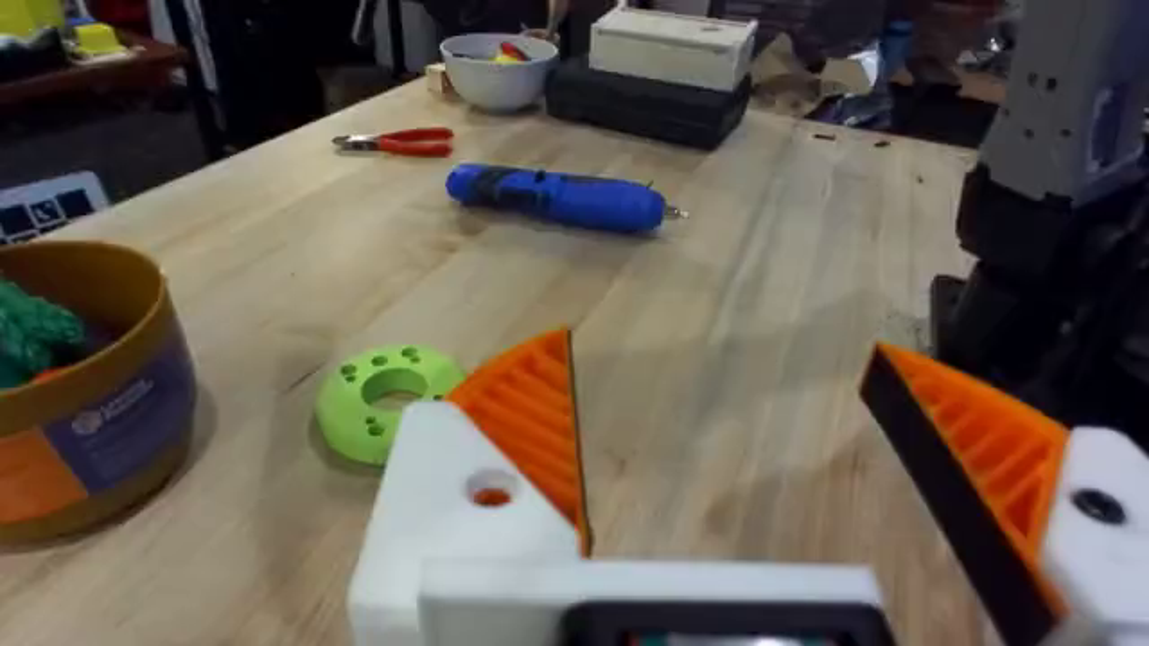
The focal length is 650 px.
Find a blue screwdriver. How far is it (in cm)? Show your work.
Location: (580, 200)
Endpoints: (447, 184), (684, 214)
Size in pixels = √((684 − 447)² + (214 − 184)²) = 239 px
True size ≈ 22.9 cm
Depth = focal length × true size ÷ size in pixels = 650 × 22.9 ÷ 239 = 62.3 cm
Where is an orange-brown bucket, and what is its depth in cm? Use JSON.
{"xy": [94, 422], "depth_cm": 29.1}
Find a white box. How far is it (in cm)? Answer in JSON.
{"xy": [672, 47], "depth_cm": 77.6}
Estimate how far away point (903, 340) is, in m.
0.496
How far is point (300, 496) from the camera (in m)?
0.348
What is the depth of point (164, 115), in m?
3.357
